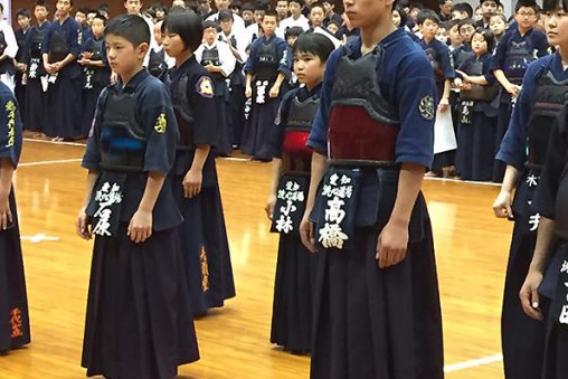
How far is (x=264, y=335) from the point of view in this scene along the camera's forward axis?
7.94 meters

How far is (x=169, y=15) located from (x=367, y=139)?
91.2 inches

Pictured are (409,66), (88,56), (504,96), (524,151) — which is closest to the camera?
(409,66)

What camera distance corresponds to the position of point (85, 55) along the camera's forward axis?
1782 cm

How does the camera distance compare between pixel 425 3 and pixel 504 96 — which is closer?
pixel 504 96

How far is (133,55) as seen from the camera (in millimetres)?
6644

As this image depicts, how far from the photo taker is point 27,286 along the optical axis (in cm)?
925

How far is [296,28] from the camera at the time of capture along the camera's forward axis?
16.4m

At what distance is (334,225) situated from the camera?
560cm

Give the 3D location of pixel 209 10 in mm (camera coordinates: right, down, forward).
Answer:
(-1007, -2424, 18141)

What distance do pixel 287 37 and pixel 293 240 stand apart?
8808 mm

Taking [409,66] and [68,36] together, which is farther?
[68,36]

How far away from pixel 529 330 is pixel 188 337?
1699 mm

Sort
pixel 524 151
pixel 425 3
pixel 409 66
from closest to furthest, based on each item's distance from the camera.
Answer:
1. pixel 409 66
2. pixel 524 151
3. pixel 425 3

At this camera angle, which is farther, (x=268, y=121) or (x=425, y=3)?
(x=425, y=3)

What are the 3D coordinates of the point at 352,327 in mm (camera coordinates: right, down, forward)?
(285, 572, 5611)

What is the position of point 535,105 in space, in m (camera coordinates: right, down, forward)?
(1.21, -0.41, 6.62)

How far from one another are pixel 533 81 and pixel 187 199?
2.41 metres

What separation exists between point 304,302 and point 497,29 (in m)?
8.22

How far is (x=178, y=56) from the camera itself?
7.77m

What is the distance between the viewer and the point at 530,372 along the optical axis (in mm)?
6593

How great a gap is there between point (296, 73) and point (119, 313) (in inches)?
68.9

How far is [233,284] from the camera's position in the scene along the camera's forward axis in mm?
8756
